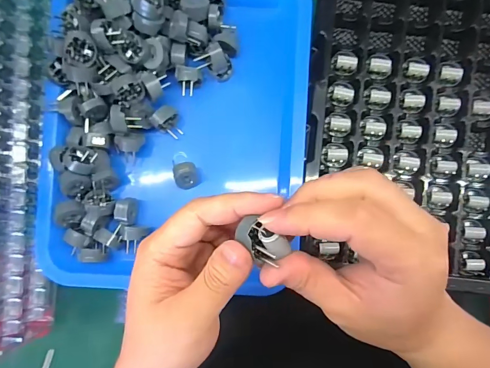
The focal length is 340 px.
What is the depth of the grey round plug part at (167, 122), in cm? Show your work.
Endpoints: (150, 117), (182, 133)
True span ≈ 3.7 cm
Apparent span = sqrt((182 - 150)^2 + (133 - 117)^2) = 36 px
Distance = focal length * true span / apparent span = 340 * 3.7 / 36 = 34.9 cm
